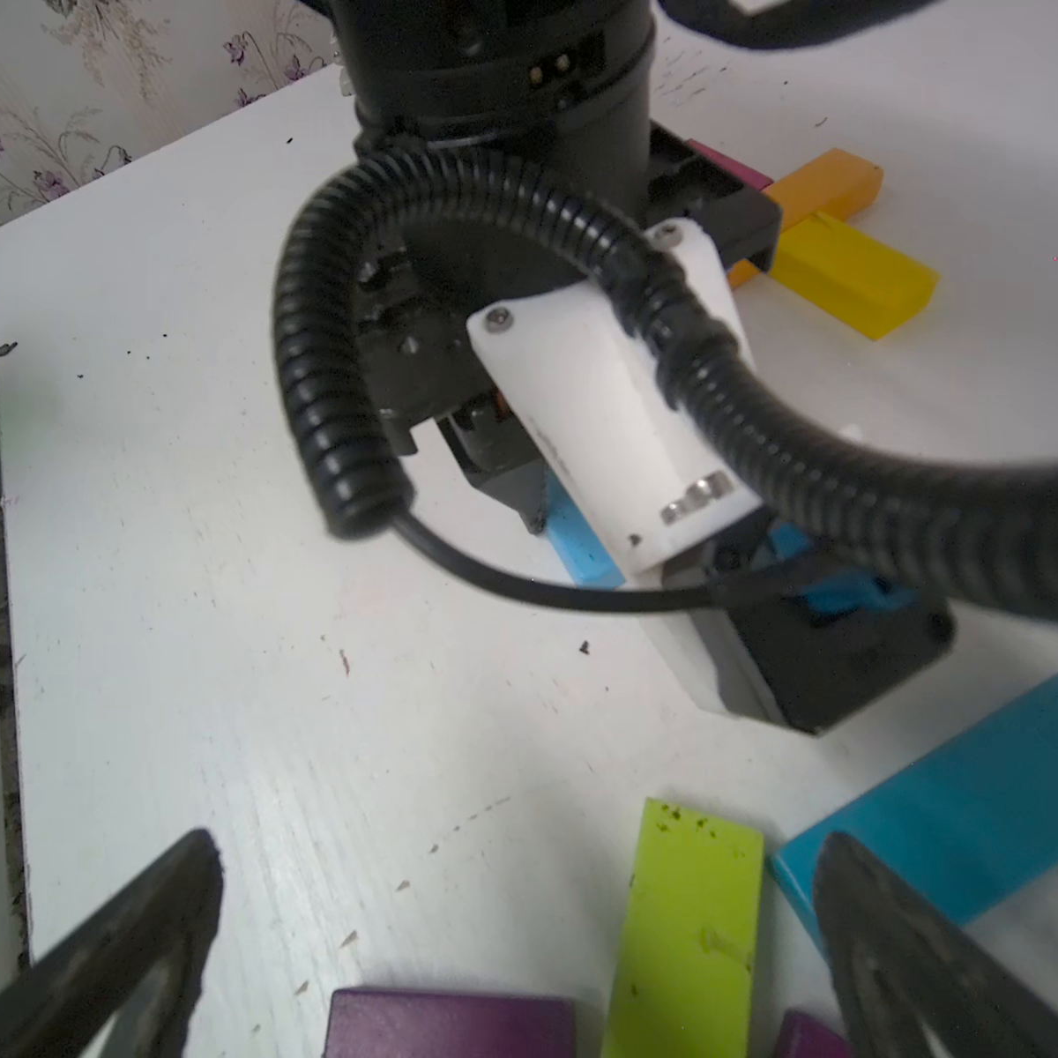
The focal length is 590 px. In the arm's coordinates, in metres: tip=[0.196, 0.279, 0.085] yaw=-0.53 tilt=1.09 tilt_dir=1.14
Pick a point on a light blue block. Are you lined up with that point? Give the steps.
Light blue block: pixel (1047, 773)
Where the gripper would land, going straight down: (559, 909)
Offset right in the image ≈ 0.122 m
Offset up in the image ≈ 0.025 m
Image right, in the arm's axes = (cos(yaw), sin(yaw)) = (cos(-0.53), sin(-0.53)) = (0.863, -0.506)
Image up, in the arm's axes = (-sin(yaw), cos(yaw)) = (0.506, 0.863)
Move = offset right * image right + offset up * image up = 0.122 * (0.863, -0.506) + 0.025 * (0.506, 0.863) = (0.118, -0.040) m
Target = tip + move = (0.196, 0.279) + (0.118, -0.040) = (0.314, 0.239) m
Length of the move = sqrt(0.118^2 + (-0.040)^2) = 0.125 m
Lined up (within 0.02 m)? 0.125 >= 0.02, so no
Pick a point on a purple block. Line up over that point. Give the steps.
Purple block: pixel (383, 1023)
Where the gripper would land, going straight down: (559, 909)
Offset right in the image ≈ -0.041 m
Offset up in the image ≈ -0.023 m
Image right, in the arm's axes = (cos(yaw), sin(yaw)) = (cos(-0.53), sin(-0.53)) = (0.863, -0.506)
Image up, in the arm's axes = (-sin(yaw), cos(yaw)) = (0.506, 0.863)
Move = offset right * image right + offset up * image up = -0.041 * (0.863, -0.506) + (-0.023) * (0.506, 0.863) = (-0.047, 0.001) m
Target = tip + move = (0.196, 0.279) + (-0.047, 0.001) = (0.149, 0.280) m
Length of the move = sqrt((-0.047)^2 + 0.001^2) = 0.047 m
Lined up before moving (within 0.02 m)? 0.047 >= 0.02, so no
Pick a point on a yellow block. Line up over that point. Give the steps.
Yellow block: pixel (847, 273)
Where the gripper would land, going straight down: (559, 909)
Offset right in the image ≈ 0.131 m
Offset up in the image ≈ 0.206 m
Image right, in the arm's axes = (cos(yaw), sin(yaw)) = (cos(-0.53), sin(-0.53)) = (0.863, -0.506)
Image up, in the arm's axes = (-sin(yaw), cos(yaw)) = (0.506, 0.863)
Move = offset right * image right + offset up * image up = 0.131 * (0.863, -0.506) + 0.206 * (0.506, 0.863) = (0.217, 0.111) m
Target = tip + move = (0.196, 0.279) + (0.217, 0.111) = (0.413, 0.390) m
Length of the move = sqrt(0.217^2 + 0.111^2) = 0.244 m
Lined up before moving (within 0.02 m)? 0.244 >= 0.02, so no
